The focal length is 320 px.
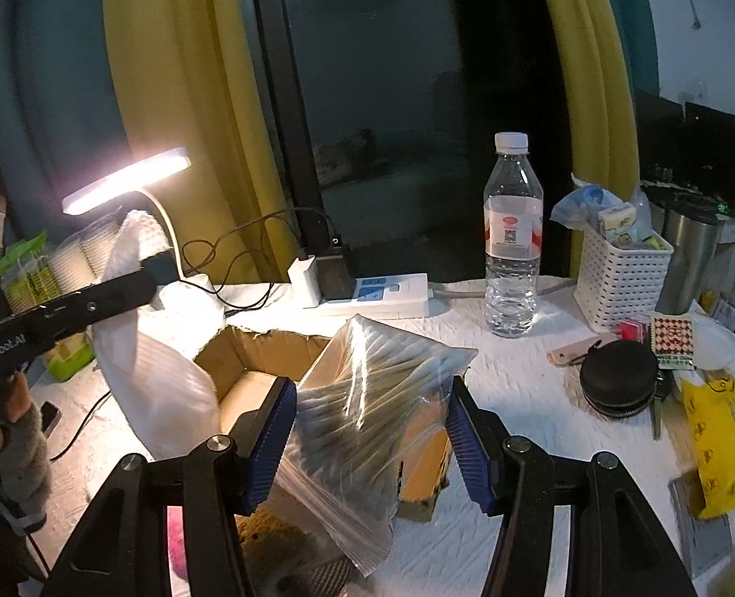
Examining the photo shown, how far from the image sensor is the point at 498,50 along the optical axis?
1.990 ft

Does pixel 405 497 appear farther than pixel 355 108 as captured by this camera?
No

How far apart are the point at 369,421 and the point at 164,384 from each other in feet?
0.395

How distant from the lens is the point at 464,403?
3.87 inches

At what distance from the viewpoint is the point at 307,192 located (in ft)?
2.487

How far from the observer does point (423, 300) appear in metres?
0.394

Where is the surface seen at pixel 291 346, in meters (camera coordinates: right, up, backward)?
(-0.076, -0.048, -0.309)

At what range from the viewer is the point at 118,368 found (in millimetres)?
129

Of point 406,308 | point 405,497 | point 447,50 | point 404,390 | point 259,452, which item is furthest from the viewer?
point 447,50

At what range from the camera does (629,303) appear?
0.277 metres

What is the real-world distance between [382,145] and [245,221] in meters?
0.381

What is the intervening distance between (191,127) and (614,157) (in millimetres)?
1010

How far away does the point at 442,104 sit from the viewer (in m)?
0.684

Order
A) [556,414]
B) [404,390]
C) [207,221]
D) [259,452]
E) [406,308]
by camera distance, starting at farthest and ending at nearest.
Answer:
[207,221] → [406,308] → [556,414] → [404,390] → [259,452]

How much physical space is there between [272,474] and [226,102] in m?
0.630

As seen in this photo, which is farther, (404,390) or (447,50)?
(447,50)

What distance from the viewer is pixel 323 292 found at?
0.418m

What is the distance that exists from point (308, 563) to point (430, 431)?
0.578 ft

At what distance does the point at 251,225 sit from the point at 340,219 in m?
0.265

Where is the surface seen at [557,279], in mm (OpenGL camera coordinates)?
(280, 28, -408)

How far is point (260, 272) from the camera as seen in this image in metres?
0.682

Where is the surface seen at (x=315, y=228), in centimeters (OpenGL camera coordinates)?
(-13.3, 17.9, -78.9)

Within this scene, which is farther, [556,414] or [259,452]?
[556,414]
